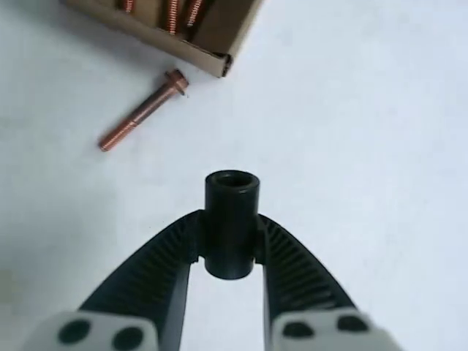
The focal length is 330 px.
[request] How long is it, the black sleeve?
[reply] 4.3 centimeters or so.
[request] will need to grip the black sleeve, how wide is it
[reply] About 2.4 centimeters.
